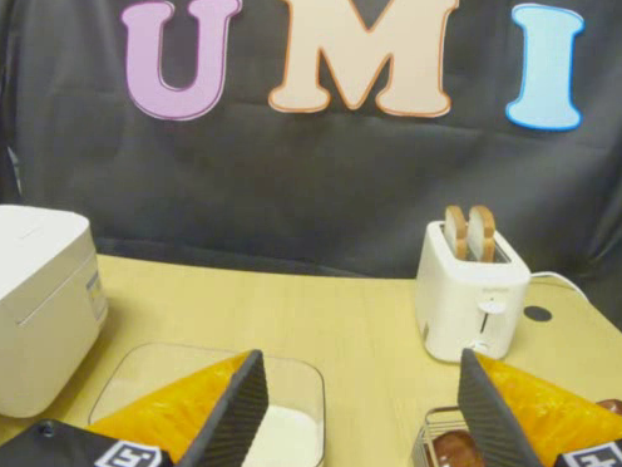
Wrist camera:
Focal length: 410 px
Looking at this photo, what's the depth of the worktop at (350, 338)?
About 58 centimeters.
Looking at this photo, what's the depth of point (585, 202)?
About 70 centimeters.
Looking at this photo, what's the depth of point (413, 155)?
About 76 centimeters.
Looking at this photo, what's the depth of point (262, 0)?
About 65 centimeters.
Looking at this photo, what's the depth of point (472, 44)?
About 66 centimeters.
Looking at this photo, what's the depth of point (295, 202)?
About 82 centimeters.
